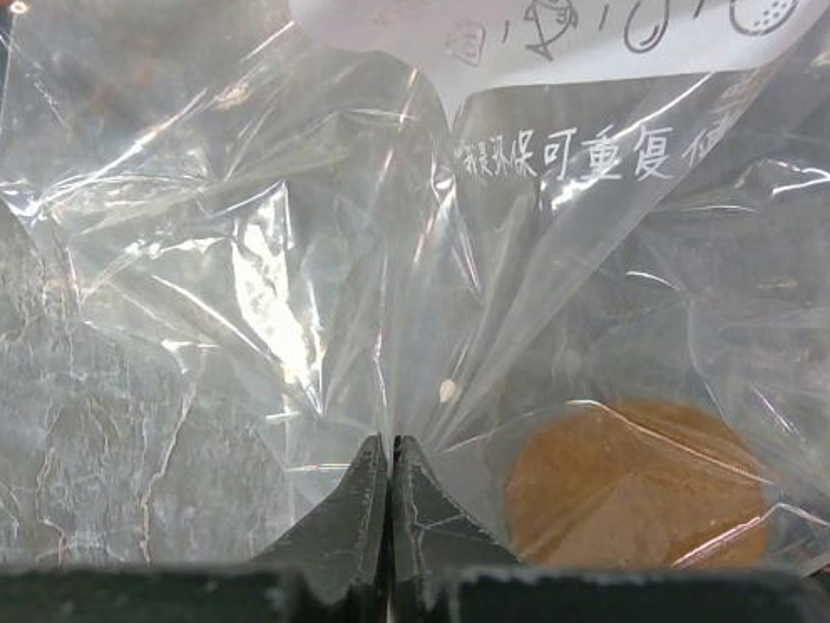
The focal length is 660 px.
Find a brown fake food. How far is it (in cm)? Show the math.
Location: (626, 486)
Edge pixels: (507, 486), (758, 486)
Apparent size = 758 - 507 = 251 px
Actual size ≈ 7.1 cm
Depth = focal length * actual size / apparent size = 660 * 7.1 / 251 = 18.7 cm
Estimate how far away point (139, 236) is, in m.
0.19
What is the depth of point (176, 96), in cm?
18.7
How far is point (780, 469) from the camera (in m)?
0.19
